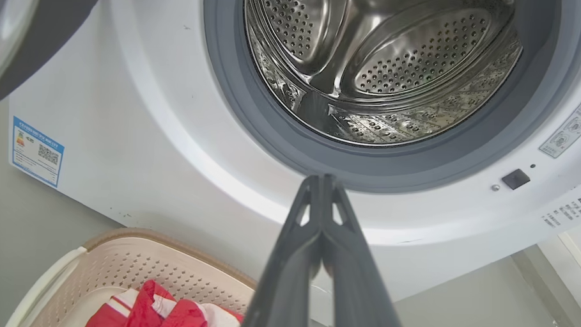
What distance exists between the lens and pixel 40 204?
0.509 m

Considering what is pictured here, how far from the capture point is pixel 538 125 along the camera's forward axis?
28.9 centimetres

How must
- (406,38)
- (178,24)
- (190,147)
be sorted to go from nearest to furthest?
(178,24)
(190,147)
(406,38)

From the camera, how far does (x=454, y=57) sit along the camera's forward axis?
645 millimetres

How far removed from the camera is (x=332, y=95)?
2.428ft

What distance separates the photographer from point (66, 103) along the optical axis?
0.389 metres

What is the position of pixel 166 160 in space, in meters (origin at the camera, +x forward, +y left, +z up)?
(0.410, 0.152, 0.003)

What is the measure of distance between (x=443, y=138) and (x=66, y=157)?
50.2cm

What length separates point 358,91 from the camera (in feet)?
2.384

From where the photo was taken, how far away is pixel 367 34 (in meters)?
0.643

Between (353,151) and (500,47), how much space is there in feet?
1.384

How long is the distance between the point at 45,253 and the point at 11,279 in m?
0.048

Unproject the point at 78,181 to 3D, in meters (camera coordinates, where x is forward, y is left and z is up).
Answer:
(0.483, 0.303, -0.026)

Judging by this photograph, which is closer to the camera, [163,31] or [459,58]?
[163,31]

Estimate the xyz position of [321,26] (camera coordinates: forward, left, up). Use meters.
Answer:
(0.654, -0.065, 0.284)

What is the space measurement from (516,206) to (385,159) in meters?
0.164

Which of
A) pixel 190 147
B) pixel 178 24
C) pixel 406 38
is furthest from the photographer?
pixel 406 38

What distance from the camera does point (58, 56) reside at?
348 mm

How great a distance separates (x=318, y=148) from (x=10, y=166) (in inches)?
18.70

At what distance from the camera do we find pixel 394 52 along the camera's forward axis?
66.0 cm

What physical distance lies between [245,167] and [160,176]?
114mm

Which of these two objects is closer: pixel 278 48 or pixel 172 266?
pixel 172 266

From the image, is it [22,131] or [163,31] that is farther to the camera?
[22,131]
